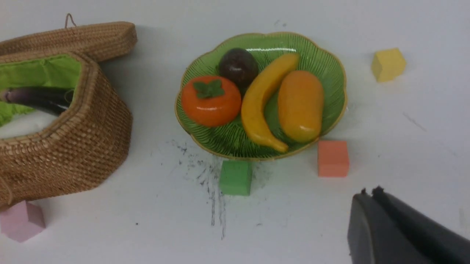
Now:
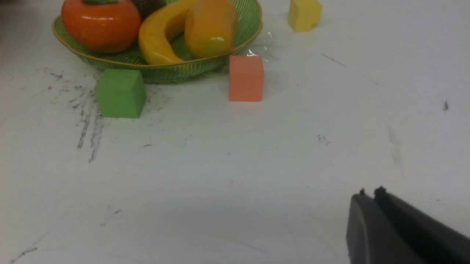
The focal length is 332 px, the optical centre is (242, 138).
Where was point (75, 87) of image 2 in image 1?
[198, 162]
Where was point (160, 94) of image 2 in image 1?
[262, 169]
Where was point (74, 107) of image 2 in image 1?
[201, 184]
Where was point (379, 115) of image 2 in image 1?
[453, 195]
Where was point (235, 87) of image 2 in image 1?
[324, 170]
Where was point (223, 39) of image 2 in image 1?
[313, 129]
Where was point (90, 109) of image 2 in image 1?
[213, 186]
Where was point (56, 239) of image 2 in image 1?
out of view
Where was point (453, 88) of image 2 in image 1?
out of view
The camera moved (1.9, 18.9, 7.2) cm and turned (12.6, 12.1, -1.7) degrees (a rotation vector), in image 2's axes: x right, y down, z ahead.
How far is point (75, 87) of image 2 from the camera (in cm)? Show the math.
In image 1: (198, 162)
Lens distortion: small
Without the rotation = (198, 162) rotated by (-12.6, -12.1, 1.7) degrees = (118, 239)
Shift in y = 239 − 87 = 152 px
Pixels from centre = 239 − 138 = 101 px
Depth = (focal length × move down − pixels from centre × move ahead) ÷ shift = (332 × 18.9 − 101 × 7.2) ÷ 152 = (6274.8 − 727.2) ÷ 152 = 5547.6 ÷ 152 = 36.5 cm
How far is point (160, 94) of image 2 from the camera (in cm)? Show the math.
In image 1: (262, 169)
Lens distortion: small
Without the rotation = (262, 169) rotated by (-12.6, -12.1, 1.7) degrees = (188, 246)
Shift in y = 246 − 94 = 152 px
Pixels from centre = 246 − 138 = 108 px
Depth = (focal length × move down − pixels from centre × move ahead) ÷ shift = (332 × 18.9 − 108 × 7.2) ÷ 152 = (6274.8 − 777.6) ÷ 152 = 5497.2 ÷ 152 = 36.2 cm
